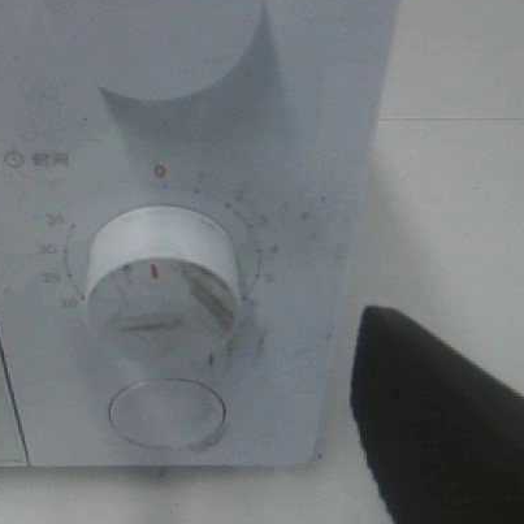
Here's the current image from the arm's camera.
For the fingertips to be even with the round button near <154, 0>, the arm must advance 0.01 m.
